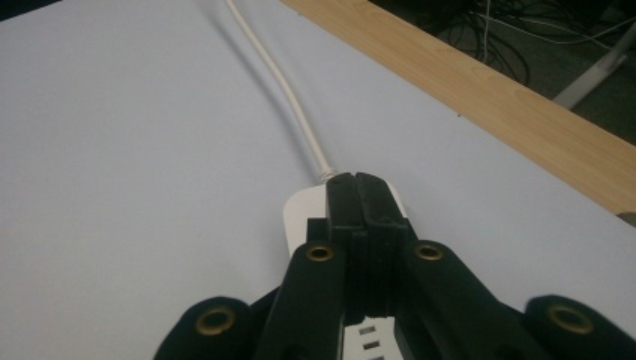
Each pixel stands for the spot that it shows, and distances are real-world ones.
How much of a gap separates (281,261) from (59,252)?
14.1 cm

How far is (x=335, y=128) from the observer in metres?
0.26

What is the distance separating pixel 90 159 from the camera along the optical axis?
24.3cm

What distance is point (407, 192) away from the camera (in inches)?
8.96

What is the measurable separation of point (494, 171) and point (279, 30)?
0.24m

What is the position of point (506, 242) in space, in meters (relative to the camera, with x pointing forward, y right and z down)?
(0.208, 0.121, 0.040)

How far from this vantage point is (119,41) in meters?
0.32

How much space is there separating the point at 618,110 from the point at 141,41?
1.63 metres

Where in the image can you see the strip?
(300, 215)

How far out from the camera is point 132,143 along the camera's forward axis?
252mm

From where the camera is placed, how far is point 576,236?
211mm

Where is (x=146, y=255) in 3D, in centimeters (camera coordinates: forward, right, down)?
(20.3, -10.7, 4.8)

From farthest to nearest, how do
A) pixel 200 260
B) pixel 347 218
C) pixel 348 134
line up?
pixel 348 134
pixel 200 260
pixel 347 218

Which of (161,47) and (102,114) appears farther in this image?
(161,47)

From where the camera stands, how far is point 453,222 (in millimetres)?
216

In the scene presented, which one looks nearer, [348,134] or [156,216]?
[156,216]

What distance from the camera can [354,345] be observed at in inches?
5.74

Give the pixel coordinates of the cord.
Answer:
(281, 83)

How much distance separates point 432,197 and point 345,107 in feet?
0.34
